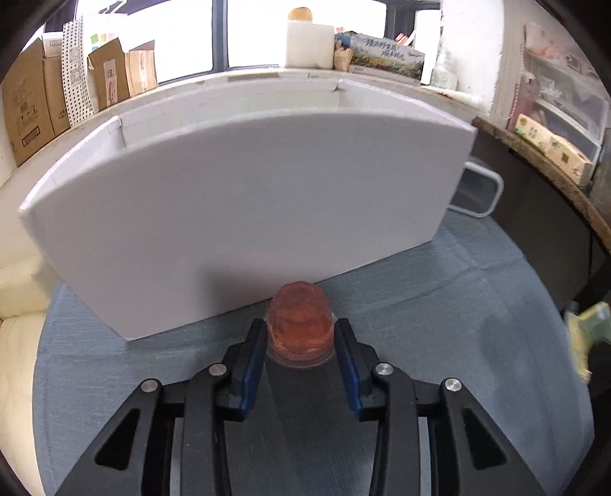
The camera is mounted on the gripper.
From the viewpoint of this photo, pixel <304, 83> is 8.9 in away.
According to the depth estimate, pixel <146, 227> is 3.3 in from the camera.
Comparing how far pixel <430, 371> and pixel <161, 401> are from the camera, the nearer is pixel <161, 401>.
